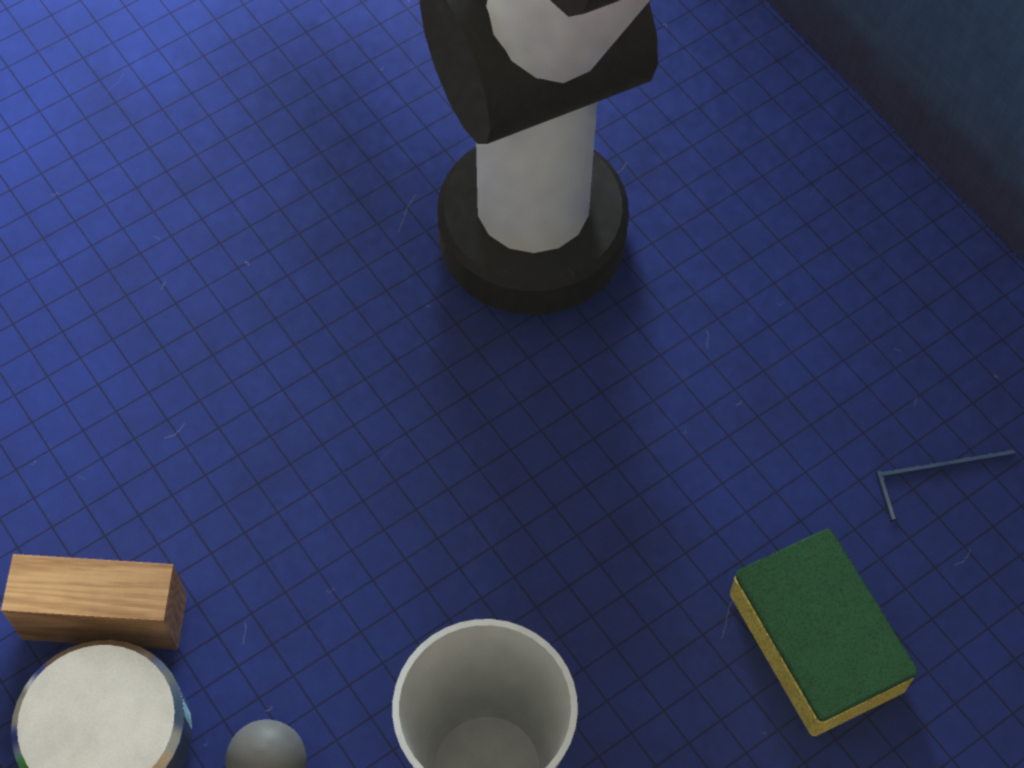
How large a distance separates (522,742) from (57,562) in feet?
0.833

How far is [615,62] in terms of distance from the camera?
85.1 cm

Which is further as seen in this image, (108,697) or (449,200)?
(449,200)

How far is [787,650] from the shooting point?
0.886 metres

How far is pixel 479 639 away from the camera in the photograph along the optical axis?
32.54 inches

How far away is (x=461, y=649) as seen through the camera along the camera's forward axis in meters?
0.831

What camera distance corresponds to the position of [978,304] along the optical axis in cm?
101.9

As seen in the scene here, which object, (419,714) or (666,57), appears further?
(666,57)

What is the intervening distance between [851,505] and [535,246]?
0.226 meters

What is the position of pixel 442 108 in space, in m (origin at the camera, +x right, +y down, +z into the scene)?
(-0.043, -0.170, 1.083)

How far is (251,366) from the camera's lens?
998mm

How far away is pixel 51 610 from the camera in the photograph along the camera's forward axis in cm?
88.3

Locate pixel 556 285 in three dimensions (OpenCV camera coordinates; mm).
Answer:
(25, -55, 986)

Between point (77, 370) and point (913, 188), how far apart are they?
50.4 centimetres

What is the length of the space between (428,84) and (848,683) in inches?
17.90

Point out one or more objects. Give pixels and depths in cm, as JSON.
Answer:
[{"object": "hex key", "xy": [928, 468], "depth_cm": 96.6}]

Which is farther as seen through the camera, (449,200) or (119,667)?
(449,200)

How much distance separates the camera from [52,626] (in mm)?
899
